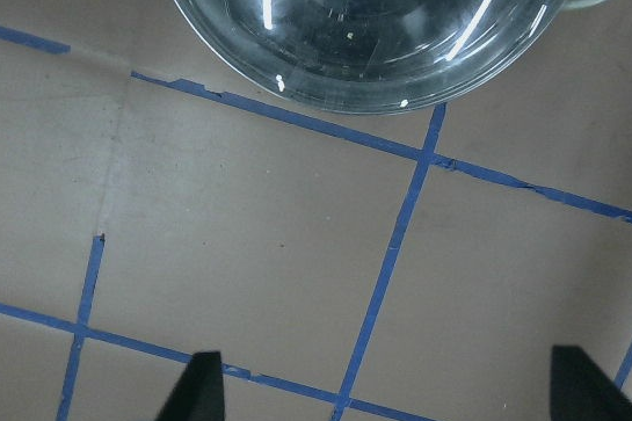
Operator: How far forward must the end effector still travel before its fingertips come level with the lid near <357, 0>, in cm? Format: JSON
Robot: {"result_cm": 25.1}
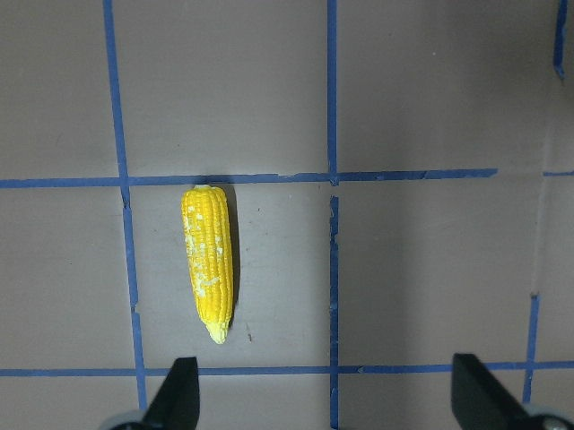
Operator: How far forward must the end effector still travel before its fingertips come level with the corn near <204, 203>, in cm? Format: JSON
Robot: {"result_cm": 27.3}
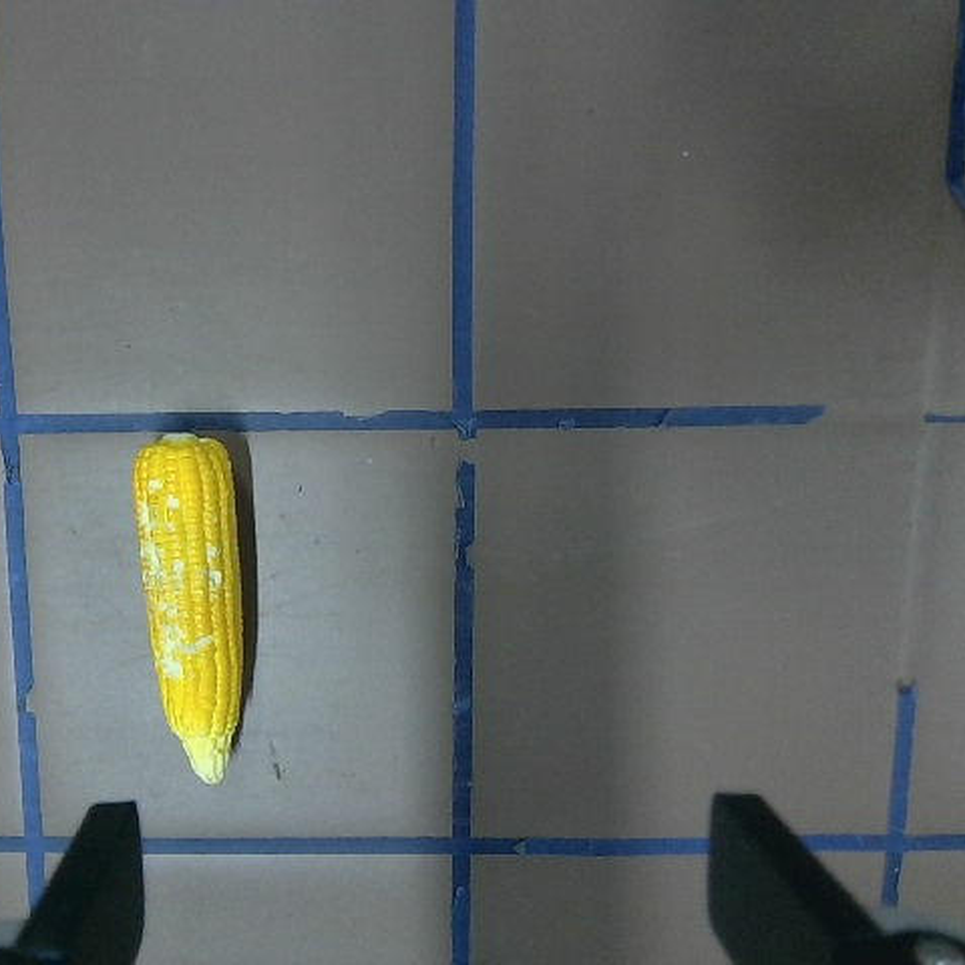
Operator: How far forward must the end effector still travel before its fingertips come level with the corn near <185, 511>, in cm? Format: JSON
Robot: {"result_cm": 28.3}
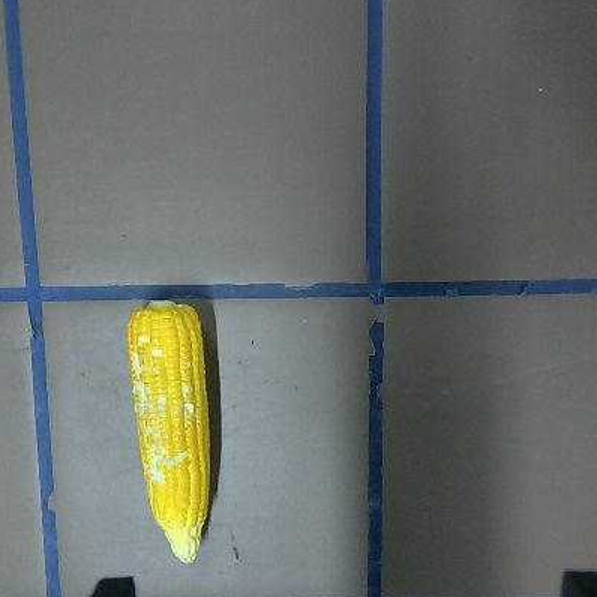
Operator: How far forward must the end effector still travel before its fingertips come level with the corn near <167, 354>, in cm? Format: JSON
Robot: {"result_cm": 28.2}
